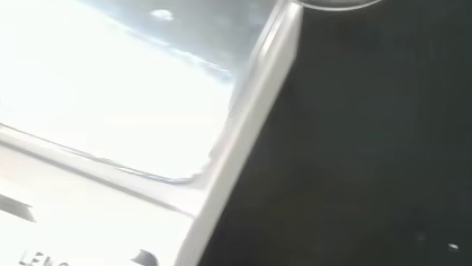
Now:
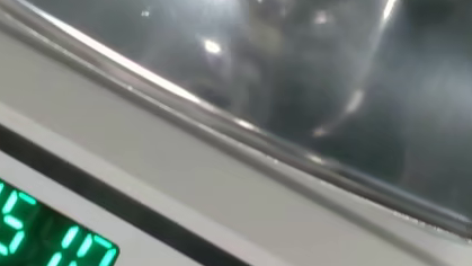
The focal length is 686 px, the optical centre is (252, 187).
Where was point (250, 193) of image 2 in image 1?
[64, 183]
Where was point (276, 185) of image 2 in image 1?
[79, 177]
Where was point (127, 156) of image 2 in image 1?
out of view
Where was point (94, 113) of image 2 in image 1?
out of view
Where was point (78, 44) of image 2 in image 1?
out of view
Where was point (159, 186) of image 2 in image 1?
[10, 185]
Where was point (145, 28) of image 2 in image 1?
out of view
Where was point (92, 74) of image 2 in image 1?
out of view
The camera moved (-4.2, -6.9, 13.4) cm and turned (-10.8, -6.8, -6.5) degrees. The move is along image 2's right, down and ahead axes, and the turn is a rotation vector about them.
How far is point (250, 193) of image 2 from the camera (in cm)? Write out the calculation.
Match in image 1: (64, 183)
Lens distortion: small
Without the rotation = (64, 183) rotated by (10.8, 6.8, 6.5) degrees = (155, 37)
Parallax in y = 37 - 193 = -156 px
Pixels from centre = 37 - 187 = -150 px
Depth = (focal length * move down - pixels from centre * move ahead) / parallax = (686 * (-6.9) - (-150) * 13.4) / (-156) = (-4733.4 - (-2010)) / (-156) = -2723.4 / (-156) = 17.5 cm
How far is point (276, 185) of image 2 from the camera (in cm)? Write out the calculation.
Match in image 1: (79, 177)
Lens distortion: small
Without the rotation = (79, 177) rotated by (10.8, 6.8, 6.5) degrees = (170, 32)
Parallax in y = 32 - 185 = -153 px
Pixels from centre = 32 - 187 = -155 px
Depth = (focal length * move down - pixels from centre * move ahead) / parallax = (686 * (-6.9) - (-155) * 13.4) / (-153) = (-4733.4 - (-2077)) / (-153) = -2656.4 / (-153) = 17.4 cm
